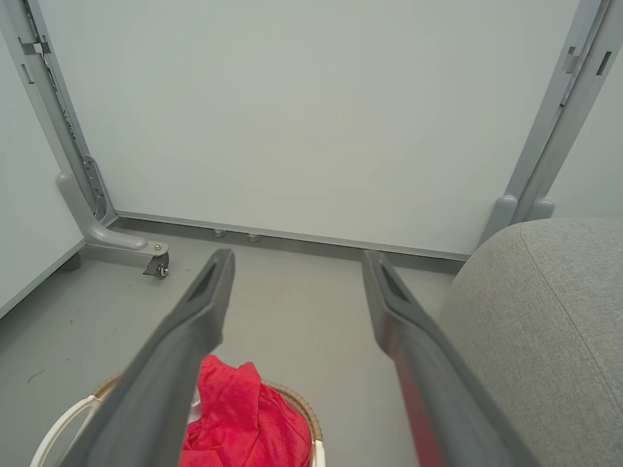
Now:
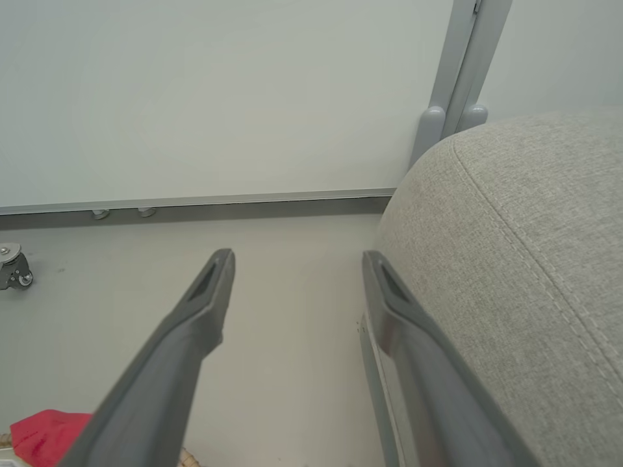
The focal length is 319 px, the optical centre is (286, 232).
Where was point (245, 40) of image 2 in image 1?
[369, 130]
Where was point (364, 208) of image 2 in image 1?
[435, 267]
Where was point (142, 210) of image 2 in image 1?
[251, 236]
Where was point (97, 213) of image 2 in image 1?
[217, 232]
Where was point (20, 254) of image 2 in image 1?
[166, 252]
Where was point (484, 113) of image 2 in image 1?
[551, 206]
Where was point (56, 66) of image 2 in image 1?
[233, 129]
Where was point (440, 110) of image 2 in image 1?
[513, 199]
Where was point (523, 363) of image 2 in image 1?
[547, 359]
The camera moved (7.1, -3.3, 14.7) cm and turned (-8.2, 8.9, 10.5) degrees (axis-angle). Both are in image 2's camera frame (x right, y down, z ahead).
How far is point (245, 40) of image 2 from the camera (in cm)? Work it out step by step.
In image 1: (369, 130)
Lens distortion: small
Without the rotation = (369, 130) rotated by (8.2, -8.9, -10.5) degrees = (297, 71)
Shift in x = 297 - 245 = 52 px
Pixels from centre = 297 - 286 = 11 px
Depth = (focal length × move right - pixels from centre × move ahead) / shift = (319 × 7.1 - 11 × 14.7) / 52 = (2264.9 - 161.7) / 52 = 2103.2 / 52 = 40.4 cm
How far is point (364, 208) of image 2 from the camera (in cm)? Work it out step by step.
In image 1: (435, 267)
Lens distortion: small
Without the rotation = (435, 267) rotated by (8.2, -8.9, -10.5) degrees = (378, 199)
Shift in x = 378 - 364 = 14 px
Pixels from centre = 378 - 286 = 92 px
Depth = (focal length × move right - pixels from centre × move ahead) / shift = (319 × 7.1 - 92 × 14.7) / 14 = (2264.9 - 1352.4) / 14 = 912.5 / 14 = 65.2 cm
